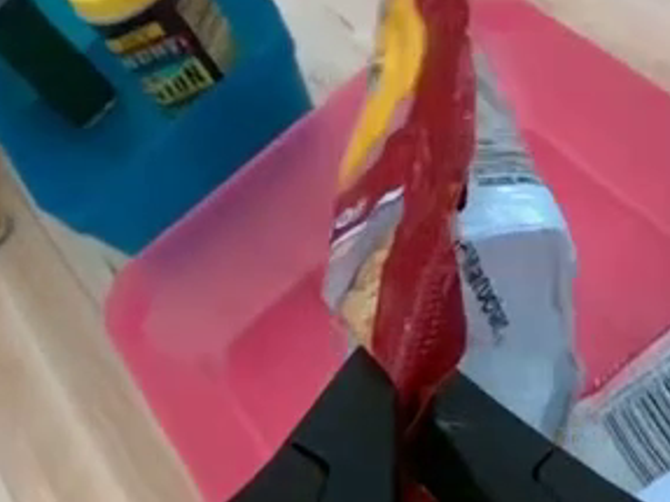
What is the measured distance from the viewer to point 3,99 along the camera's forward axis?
0.397 metres

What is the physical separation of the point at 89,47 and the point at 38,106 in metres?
0.049

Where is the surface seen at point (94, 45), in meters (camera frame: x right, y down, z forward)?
(-0.139, -0.119, 0.439)

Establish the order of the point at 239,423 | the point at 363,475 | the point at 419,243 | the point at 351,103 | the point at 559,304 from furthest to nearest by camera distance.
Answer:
the point at 239,423 → the point at 351,103 → the point at 559,304 → the point at 419,243 → the point at 363,475

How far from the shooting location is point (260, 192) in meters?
0.282

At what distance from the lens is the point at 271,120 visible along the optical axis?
1.089 ft

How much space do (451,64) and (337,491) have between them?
65 millimetres

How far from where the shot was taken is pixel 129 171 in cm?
29.9

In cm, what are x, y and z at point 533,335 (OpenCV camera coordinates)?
(3.0, 1.3, 11.5)

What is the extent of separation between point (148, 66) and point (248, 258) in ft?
0.297

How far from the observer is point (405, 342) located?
0.295ft

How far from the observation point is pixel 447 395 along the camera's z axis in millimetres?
87

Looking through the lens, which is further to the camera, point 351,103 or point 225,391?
point 225,391

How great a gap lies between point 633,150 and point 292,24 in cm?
20.0

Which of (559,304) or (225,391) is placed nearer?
(559,304)

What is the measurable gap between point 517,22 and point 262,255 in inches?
5.11

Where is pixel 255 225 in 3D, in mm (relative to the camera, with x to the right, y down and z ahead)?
(-30, -10, 291)

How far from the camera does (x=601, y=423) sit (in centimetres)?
18.8

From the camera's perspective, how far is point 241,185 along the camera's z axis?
0.904ft

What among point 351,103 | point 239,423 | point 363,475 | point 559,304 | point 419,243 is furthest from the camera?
point 239,423

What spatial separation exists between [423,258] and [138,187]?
233mm

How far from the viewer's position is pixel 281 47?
0.311 metres
